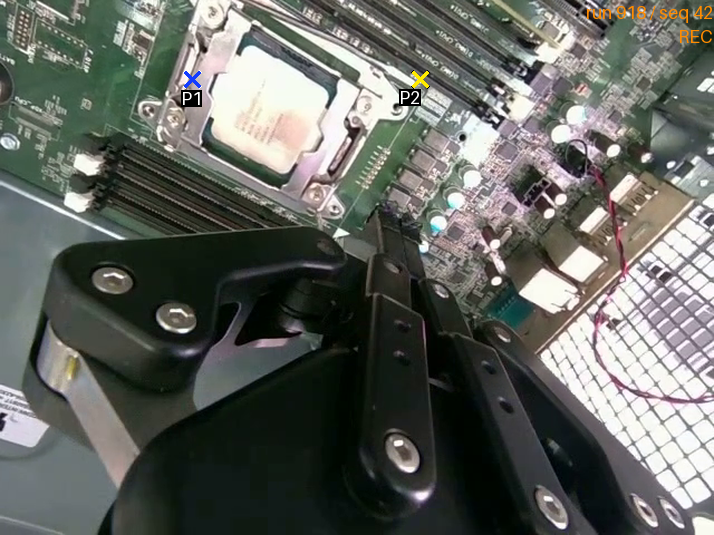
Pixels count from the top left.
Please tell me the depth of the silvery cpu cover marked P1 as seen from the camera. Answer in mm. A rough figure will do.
It's roughly 182mm from the lens.
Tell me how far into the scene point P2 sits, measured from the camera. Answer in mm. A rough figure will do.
Somewhere near 185mm.
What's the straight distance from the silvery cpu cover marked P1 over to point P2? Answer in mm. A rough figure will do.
That's roughly 94mm.
